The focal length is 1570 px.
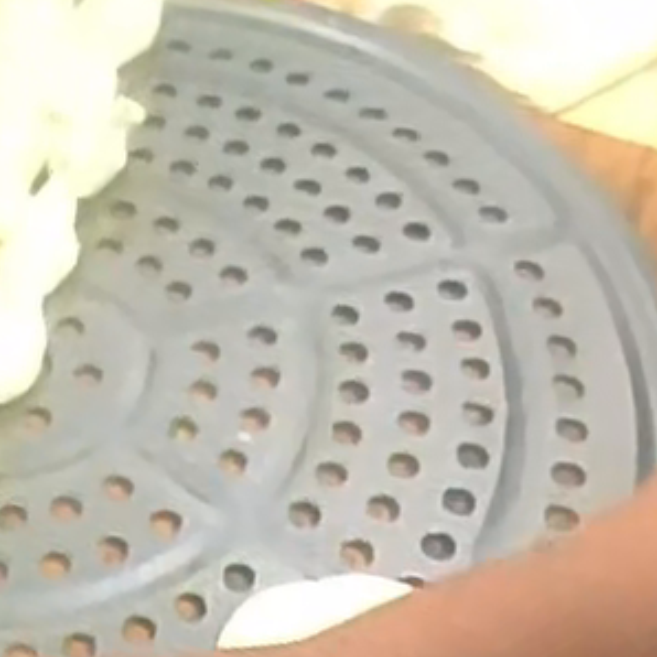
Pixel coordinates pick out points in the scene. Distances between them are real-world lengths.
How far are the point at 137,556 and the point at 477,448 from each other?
109 mm

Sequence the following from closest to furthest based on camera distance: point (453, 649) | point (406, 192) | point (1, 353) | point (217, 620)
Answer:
1. point (453, 649)
2. point (217, 620)
3. point (1, 353)
4. point (406, 192)

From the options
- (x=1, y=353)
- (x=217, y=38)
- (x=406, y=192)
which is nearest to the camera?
(x=1, y=353)

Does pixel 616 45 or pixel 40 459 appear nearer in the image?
pixel 40 459

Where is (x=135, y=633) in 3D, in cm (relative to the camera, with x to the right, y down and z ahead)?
(-5.4, 8.6, 44.4)

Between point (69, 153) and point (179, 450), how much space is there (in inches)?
5.29

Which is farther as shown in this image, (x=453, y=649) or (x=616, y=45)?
(x=616, y=45)

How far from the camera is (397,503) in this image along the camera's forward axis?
0.48 metres

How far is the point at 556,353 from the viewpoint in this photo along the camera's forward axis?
20.48 inches

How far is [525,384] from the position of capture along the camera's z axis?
510mm

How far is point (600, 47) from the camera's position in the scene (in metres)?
0.66

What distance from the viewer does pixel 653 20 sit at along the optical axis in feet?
2.15

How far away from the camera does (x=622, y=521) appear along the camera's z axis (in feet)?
1.05

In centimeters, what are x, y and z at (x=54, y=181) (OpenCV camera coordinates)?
(-9.6, -5.1, 54.2)

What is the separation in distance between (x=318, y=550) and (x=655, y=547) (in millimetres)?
171

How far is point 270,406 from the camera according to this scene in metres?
0.50

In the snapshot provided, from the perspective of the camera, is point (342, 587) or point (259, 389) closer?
point (342, 587)

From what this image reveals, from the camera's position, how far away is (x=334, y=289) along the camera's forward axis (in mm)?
533

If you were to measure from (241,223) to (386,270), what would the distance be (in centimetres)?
5.6

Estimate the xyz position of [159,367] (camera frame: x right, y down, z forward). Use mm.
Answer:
(-55, 13, 514)

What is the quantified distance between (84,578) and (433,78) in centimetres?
26.7

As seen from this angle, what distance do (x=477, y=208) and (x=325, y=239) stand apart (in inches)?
2.23

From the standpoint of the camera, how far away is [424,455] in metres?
0.49
